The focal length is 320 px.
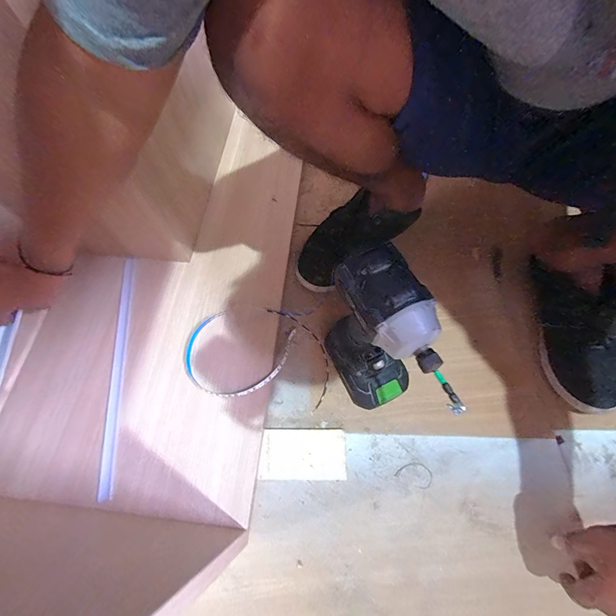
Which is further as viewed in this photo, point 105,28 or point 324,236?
point 324,236

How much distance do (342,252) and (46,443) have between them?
487mm

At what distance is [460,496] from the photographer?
15.98 inches

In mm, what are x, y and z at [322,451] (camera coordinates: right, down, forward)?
(19, 186, 417)

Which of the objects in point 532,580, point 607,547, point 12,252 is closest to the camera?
point 607,547

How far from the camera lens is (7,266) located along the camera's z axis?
16.39 inches

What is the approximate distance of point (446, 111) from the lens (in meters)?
0.369

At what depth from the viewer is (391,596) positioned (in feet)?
1.209

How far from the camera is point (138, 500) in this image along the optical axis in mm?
387

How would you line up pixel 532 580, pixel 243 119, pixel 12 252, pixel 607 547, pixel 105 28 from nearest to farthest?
pixel 105 28 → pixel 607 547 → pixel 532 580 → pixel 12 252 → pixel 243 119

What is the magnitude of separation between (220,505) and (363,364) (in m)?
0.240

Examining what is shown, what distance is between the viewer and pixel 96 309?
49.9cm

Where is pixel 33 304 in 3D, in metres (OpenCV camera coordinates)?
(-0.382, -0.005, 0.453)

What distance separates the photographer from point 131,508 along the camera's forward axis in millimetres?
384

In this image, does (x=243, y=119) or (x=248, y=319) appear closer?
(x=248, y=319)

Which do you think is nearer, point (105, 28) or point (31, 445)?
point (105, 28)

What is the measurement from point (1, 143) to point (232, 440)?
41.9cm

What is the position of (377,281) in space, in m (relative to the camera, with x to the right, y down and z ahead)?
(0.059, -0.022, 0.275)

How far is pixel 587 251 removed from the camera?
44.5 centimetres

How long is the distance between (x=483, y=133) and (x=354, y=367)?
1.045 ft

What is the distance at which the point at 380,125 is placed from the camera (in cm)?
25.6

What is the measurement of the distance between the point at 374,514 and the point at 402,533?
3.7 cm

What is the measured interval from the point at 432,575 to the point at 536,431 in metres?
0.224
